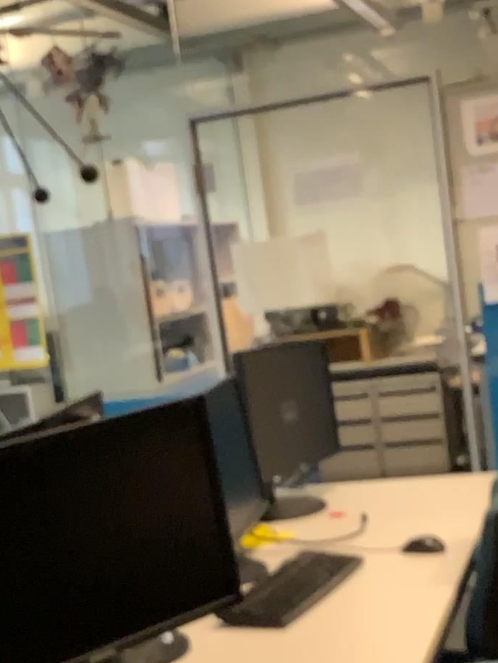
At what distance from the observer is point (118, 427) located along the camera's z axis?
1.85m

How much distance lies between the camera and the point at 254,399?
322 centimetres

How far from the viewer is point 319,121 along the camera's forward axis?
4.80 metres

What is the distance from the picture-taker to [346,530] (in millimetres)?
2923

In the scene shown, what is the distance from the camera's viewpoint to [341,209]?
4.79 metres

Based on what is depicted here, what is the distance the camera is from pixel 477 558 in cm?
245

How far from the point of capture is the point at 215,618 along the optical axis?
2.35 meters
